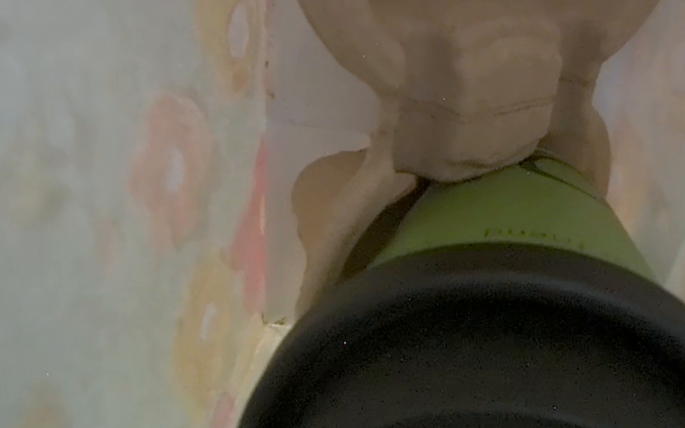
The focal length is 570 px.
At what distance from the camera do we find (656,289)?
2.68 inches

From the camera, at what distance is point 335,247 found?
0.397ft

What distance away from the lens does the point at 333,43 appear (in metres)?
0.113

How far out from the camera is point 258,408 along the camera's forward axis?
0.081 metres

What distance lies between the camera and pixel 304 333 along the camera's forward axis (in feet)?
0.260
